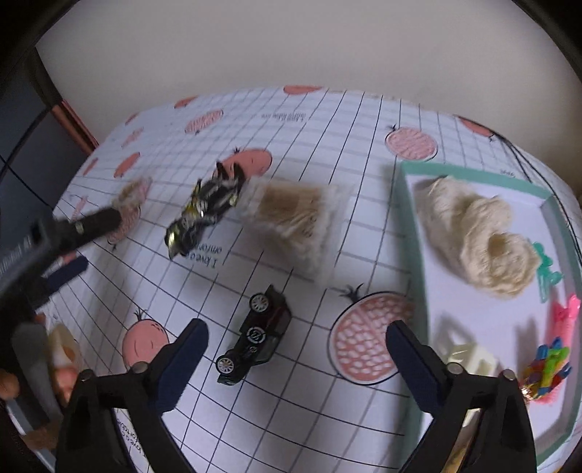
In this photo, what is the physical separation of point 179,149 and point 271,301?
289 millimetres

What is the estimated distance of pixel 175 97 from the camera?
15.72 inches

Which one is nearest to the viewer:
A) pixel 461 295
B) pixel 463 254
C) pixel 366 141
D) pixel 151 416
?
pixel 151 416

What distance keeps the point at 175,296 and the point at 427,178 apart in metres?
0.247

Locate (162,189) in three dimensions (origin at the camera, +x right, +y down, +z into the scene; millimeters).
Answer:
(-171, -87, 245)

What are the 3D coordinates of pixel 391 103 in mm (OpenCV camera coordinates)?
(141, -223, 248)

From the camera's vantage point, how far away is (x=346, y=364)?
134mm

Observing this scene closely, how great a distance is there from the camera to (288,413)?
0.410 feet

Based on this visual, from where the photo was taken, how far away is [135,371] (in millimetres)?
59

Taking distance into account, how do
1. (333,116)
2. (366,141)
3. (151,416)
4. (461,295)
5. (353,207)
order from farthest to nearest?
(333,116)
(366,141)
(353,207)
(461,295)
(151,416)

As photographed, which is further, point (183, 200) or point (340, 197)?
point (183, 200)

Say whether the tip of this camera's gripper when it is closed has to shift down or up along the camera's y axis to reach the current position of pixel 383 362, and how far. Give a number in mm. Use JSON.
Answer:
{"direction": "down", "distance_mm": 35}

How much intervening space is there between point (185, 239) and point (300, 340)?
117mm

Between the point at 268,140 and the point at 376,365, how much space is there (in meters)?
0.256

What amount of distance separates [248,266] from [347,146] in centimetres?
16.3

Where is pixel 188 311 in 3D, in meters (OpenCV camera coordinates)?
(-0.089, 0.047, 0.168)

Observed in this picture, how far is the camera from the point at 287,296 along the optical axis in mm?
161

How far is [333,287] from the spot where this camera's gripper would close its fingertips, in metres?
0.041

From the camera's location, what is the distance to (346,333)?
14.3cm

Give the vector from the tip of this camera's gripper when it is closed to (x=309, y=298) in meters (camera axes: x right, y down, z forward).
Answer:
(0.009, -0.006, 0.028)

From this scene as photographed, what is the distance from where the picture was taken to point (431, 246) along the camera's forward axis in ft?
0.504

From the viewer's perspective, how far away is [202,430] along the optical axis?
123mm

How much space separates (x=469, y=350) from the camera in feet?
0.309

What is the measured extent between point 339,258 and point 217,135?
0.820 feet

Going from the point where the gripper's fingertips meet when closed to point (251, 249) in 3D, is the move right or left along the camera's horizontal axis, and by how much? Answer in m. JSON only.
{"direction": "left", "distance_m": 0.037}

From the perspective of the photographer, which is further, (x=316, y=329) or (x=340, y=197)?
(x=340, y=197)

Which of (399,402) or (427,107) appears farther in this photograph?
(427,107)
